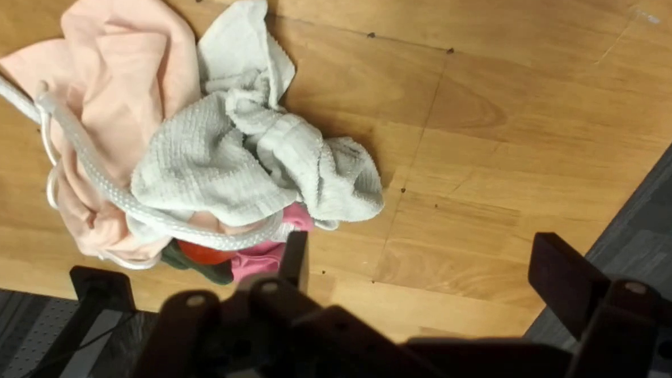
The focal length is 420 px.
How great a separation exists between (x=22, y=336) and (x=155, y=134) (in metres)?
1.162

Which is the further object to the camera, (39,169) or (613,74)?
(39,169)

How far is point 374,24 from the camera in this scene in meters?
0.344

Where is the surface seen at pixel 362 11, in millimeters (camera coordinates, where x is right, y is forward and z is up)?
(22, 339, 145)

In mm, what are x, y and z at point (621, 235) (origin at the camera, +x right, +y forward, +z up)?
(1102, 1588, -180)

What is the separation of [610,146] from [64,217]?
504 mm

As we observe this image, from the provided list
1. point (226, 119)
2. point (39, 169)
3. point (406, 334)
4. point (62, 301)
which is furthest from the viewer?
point (62, 301)

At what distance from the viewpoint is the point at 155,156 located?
1.050 ft

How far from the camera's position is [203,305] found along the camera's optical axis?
0.345ft

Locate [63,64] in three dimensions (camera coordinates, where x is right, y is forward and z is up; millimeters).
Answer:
(-249, 385, 114)

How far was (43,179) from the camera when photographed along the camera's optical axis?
47.6 centimetres

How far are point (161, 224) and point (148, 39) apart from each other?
0.153 metres

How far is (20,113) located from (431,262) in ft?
1.549

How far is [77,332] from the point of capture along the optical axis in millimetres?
520

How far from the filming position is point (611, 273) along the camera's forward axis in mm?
1724

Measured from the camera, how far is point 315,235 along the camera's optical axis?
493 millimetres

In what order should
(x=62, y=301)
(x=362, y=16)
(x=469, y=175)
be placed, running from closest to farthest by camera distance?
(x=362, y=16), (x=469, y=175), (x=62, y=301)

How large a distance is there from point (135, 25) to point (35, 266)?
0.405m

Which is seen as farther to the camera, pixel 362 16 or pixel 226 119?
pixel 226 119

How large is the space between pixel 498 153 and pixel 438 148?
6.0 centimetres

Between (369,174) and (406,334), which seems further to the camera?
(406,334)

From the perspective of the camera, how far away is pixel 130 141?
1.156 ft

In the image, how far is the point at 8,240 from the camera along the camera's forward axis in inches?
21.37
